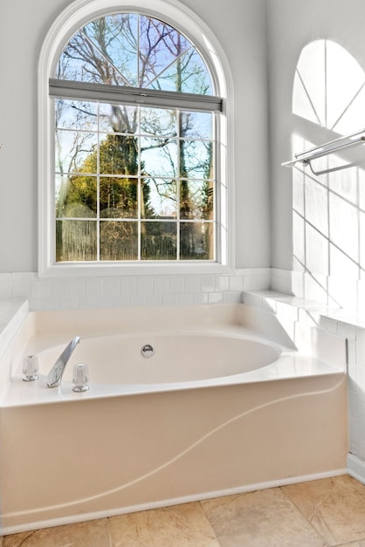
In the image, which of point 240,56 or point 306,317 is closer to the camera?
point 306,317

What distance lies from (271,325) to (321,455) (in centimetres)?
77

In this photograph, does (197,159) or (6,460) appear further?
(197,159)

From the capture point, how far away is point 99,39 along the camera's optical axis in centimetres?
255

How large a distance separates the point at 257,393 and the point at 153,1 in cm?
229

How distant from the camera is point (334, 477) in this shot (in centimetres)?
182

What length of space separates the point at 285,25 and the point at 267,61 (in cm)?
25

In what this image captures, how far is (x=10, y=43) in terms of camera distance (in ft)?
7.33

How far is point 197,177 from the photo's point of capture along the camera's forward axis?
2.78m

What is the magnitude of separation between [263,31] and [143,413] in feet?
8.04

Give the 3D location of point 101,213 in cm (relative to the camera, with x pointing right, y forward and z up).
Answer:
(-50, 260, 38)

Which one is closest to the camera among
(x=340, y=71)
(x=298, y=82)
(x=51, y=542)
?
(x=51, y=542)

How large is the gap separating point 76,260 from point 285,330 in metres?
1.26

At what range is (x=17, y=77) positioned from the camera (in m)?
2.26

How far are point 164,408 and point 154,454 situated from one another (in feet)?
0.52

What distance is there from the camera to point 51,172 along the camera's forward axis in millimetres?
2448

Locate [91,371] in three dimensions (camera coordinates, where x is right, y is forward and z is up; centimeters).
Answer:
(-49, 235, -51)

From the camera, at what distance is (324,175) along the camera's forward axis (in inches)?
89.2

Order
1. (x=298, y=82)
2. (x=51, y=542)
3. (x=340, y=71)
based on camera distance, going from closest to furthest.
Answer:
1. (x=51, y=542)
2. (x=340, y=71)
3. (x=298, y=82)

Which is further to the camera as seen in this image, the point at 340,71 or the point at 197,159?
the point at 197,159

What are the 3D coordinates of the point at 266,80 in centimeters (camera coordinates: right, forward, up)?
(55, 273, 127)

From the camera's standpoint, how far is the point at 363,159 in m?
1.96

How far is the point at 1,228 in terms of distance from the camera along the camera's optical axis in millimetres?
2303
